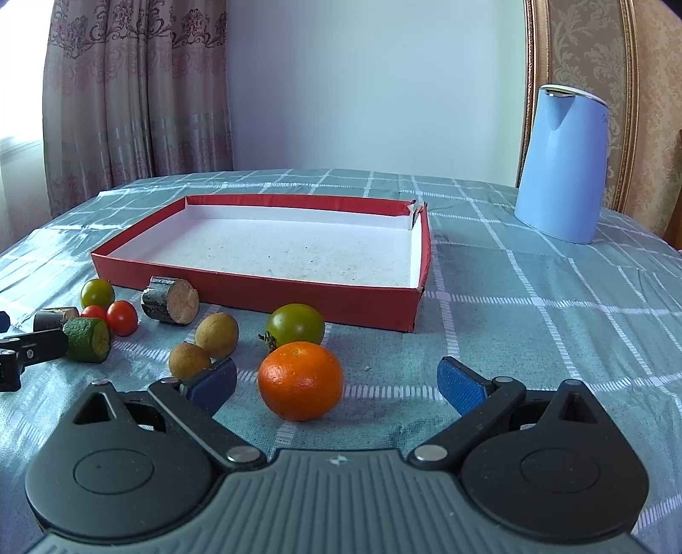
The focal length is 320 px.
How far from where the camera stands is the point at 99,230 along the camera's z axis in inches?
15.87

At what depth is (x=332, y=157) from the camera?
1191 mm

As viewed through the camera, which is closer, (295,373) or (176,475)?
(176,475)

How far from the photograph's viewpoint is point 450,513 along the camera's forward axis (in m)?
0.040

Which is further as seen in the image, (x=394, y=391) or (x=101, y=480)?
(x=394, y=391)

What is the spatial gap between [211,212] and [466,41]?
100.0cm

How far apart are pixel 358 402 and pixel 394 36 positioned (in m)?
1.181

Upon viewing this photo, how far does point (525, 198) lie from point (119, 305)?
53.5 cm

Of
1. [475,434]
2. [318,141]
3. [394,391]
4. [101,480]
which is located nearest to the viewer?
[101,480]

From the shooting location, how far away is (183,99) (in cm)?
104.8

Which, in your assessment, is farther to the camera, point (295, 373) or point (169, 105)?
point (169, 105)

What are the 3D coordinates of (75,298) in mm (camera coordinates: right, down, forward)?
(-267, 14, 243)

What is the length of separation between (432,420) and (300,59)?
1.311 m

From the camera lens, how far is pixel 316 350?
0.506 feet

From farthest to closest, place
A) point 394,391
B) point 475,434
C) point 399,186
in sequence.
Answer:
point 399,186 > point 394,391 > point 475,434

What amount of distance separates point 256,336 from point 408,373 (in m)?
0.103

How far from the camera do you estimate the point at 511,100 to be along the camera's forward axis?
0.807 metres

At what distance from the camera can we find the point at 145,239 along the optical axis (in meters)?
0.333

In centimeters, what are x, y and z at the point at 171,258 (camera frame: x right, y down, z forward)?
(-17.9, -2.8, 31.0)

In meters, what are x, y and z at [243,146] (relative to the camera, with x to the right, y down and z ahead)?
(-0.431, -0.628, 1.320)

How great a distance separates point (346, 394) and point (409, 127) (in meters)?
1.079

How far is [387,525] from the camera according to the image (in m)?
0.039

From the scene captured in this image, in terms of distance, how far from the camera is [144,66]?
0.793m
